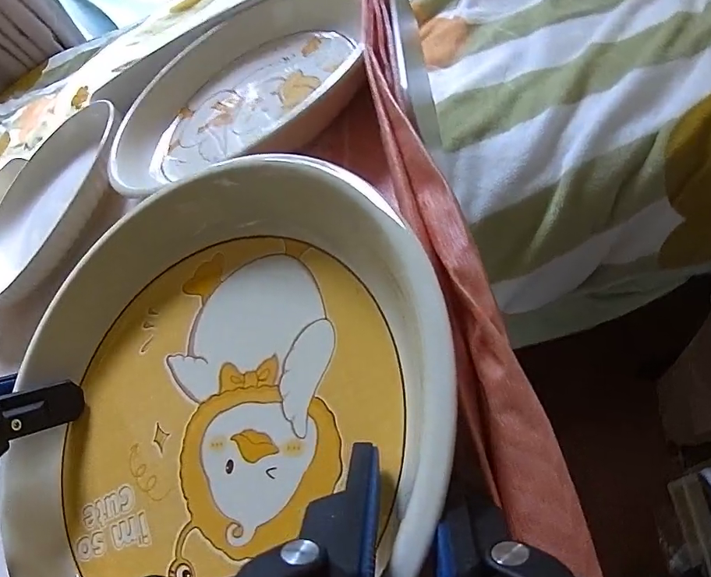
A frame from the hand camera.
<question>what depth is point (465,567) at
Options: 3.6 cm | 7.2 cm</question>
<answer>7.2 cm</answer>
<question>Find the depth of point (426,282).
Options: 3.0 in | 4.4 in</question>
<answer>4.4 in</answer>
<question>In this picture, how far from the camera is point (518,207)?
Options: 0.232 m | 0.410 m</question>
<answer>0.410 m</answer>
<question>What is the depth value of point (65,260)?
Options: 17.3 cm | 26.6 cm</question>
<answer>26.6 cm</answer>
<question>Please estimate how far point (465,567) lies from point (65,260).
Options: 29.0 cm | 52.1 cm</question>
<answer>29.0 cm</answer>
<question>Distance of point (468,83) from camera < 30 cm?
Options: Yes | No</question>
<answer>No</answer>
